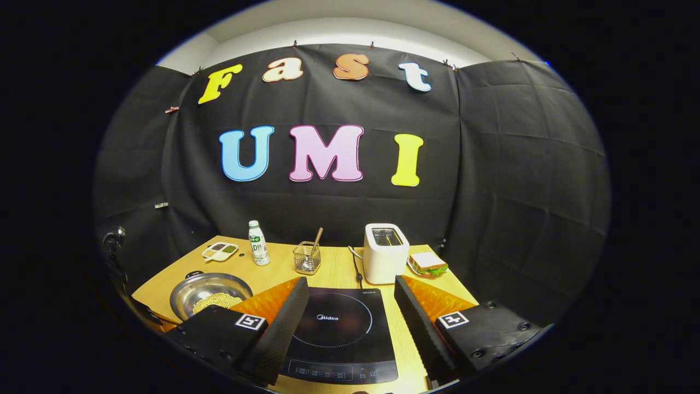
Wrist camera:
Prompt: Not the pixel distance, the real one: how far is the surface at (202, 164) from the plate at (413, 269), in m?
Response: The actual distance between the surface at (202, 164) and the plate at (413, 269) is close to 1.167m.

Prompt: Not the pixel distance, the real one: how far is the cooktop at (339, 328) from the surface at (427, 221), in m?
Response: The actual distance between the cooktop at (339, 328) and the surface at (427, 221) is close to 0.874m.

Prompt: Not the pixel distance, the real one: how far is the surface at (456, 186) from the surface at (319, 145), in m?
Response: The actual distance between the surface at (456, 186) and the surface at (319, 145) is close to 0.866m.

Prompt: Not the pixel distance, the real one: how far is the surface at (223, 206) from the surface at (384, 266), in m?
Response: The actual distance between the surface at (223, 206) and the surface at (384, 266) is close to 0.886m.

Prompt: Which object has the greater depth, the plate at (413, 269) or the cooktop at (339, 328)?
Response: Between the plate at (413, 269) and the cooktop at (339, 328), the more distant from the lens is the plate.

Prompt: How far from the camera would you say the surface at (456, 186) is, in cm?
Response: In this image, the depth of the surface at (456, 186) is roughly 96.6cm.

